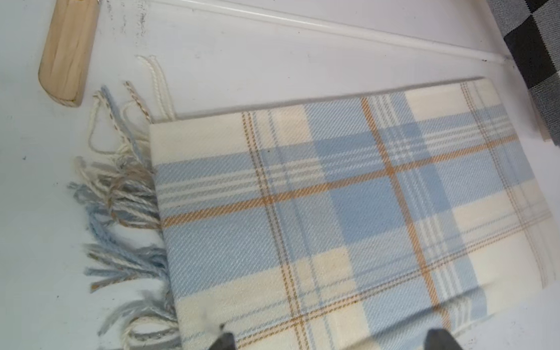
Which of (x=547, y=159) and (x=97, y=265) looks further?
(x=547, y=159)

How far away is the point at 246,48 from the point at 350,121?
134 millimetres

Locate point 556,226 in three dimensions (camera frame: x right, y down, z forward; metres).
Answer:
(0.355, 0.063, 0.384)

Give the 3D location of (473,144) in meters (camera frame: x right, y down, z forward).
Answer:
(0.246, -0.037, 0.393)

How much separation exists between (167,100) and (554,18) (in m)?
0.416

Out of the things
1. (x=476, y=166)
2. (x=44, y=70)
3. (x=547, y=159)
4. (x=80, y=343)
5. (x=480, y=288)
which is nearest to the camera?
(x=80, y=343)

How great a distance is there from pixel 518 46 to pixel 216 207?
390mm

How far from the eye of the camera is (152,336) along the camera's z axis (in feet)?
0.926

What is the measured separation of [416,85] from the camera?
40.6 centimetres

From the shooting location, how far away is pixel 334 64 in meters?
0.387

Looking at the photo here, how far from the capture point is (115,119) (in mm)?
320

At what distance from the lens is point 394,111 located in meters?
0.379

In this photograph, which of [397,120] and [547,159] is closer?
[397,120]

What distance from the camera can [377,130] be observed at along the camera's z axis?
0.364 metres

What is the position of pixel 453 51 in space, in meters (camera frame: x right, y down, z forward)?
(0.244, -0.163, 0.432)

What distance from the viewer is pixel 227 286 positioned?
298 mm

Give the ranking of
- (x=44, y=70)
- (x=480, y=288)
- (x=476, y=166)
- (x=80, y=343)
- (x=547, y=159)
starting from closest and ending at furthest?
(x=80, y=343) → (x=44, y=70) → (x=480, y=288) → (x=476, y=166) → (x=547, y=159)

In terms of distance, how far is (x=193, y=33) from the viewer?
1.187 feet

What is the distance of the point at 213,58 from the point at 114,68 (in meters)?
0.088

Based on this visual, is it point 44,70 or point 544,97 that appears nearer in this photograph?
point 44,70

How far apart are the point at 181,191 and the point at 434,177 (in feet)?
0.871

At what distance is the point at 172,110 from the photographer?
334 millimetres

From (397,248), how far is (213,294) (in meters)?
0.176
